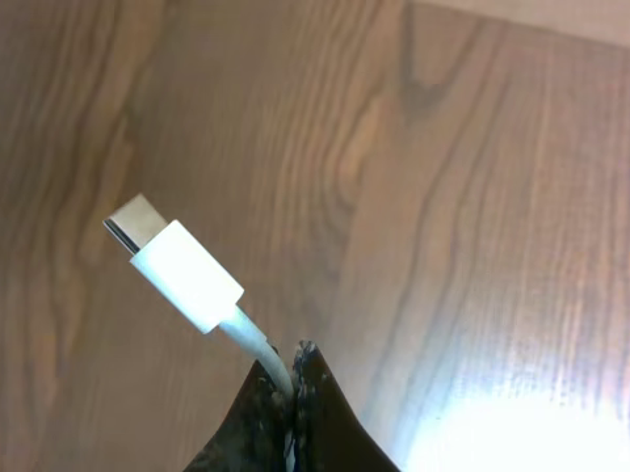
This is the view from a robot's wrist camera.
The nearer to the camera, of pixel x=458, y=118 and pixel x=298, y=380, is pixel x=298, y=380.
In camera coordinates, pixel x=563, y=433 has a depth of 31.7 centimetres.
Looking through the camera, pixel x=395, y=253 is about 32.9 centimetres away.
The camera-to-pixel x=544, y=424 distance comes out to 31.7 centimetres.
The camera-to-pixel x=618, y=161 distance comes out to 35.3 centimetres.
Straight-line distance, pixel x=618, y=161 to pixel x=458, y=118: 12.9 centimetres.
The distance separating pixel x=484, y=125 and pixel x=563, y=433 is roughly 23.5 centimetres.
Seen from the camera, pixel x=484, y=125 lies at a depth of 35.0 centimetres.
